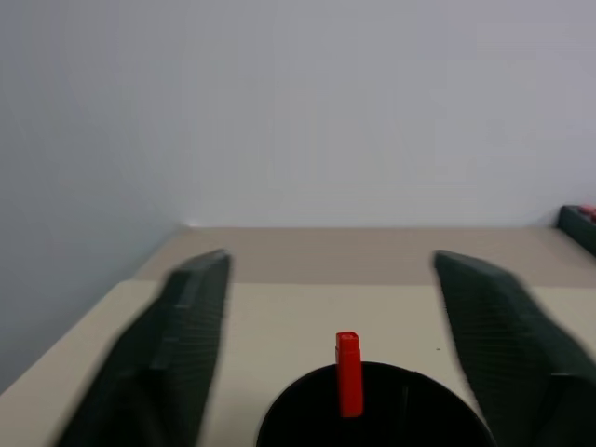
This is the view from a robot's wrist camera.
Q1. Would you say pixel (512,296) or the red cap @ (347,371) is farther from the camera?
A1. red cap @ (347,371)

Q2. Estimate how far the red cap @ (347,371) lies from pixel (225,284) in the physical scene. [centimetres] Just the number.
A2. 7.6

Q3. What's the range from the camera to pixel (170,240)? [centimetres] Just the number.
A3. 59.7

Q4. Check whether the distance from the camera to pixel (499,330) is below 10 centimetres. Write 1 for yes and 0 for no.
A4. 1

